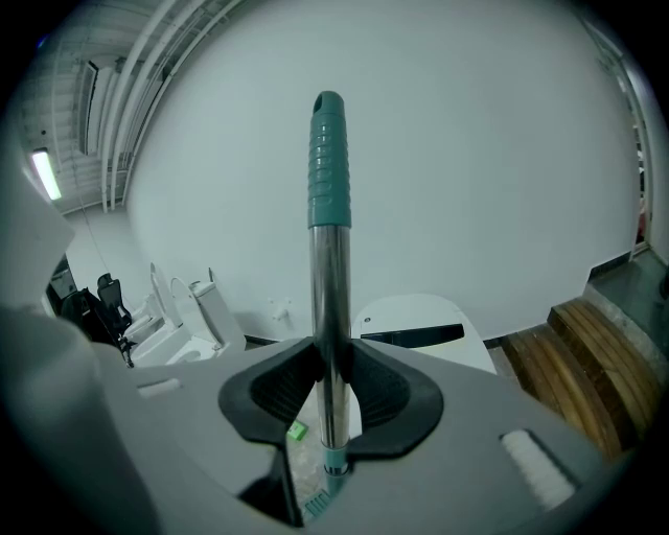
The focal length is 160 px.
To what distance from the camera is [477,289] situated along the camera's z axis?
0.525 m

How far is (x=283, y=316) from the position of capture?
2.892ft

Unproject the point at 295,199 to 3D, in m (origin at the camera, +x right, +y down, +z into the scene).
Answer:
(-0.167, -0.264, 0.618)

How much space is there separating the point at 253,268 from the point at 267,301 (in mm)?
219

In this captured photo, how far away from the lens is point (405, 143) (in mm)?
426

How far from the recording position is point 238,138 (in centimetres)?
56.7

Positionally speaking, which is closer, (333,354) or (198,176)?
(333,354)

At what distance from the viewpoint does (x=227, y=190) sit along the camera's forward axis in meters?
0.694

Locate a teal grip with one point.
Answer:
(328,157)

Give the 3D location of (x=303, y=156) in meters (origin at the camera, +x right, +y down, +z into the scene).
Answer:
(-0.124, -0.416, 0.541)

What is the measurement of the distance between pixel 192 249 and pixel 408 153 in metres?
1.445

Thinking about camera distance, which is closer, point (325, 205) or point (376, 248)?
point (325, 205)

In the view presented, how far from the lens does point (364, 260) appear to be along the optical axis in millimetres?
632

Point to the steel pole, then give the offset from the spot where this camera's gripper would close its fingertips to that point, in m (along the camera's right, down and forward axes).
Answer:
[332,261], offset (0.005, -0.054, -0.008)

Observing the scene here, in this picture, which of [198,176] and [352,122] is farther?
[198,176]

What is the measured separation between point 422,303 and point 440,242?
232 mm

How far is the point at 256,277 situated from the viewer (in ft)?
2.762

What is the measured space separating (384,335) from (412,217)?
1.326 ft

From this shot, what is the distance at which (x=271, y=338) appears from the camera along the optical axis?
3.366 feet
